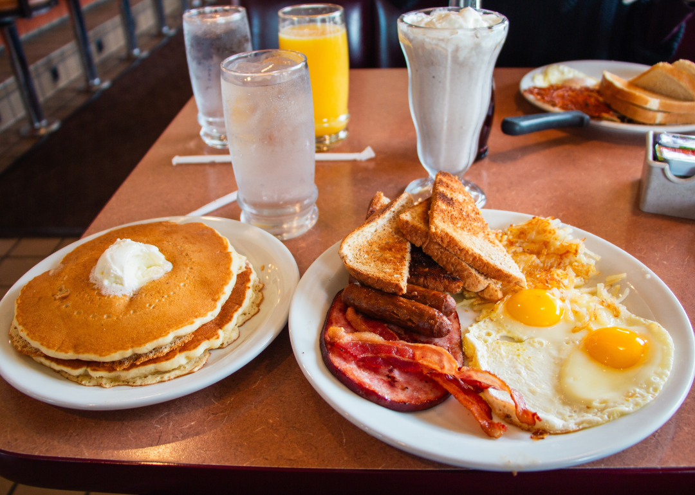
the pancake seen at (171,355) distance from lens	39 centimetres
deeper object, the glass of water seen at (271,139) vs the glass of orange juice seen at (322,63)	the glass of orange juice
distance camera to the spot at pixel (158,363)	39 centimetres
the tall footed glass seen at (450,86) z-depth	53 centimetres
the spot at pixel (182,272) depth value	44 centimetres
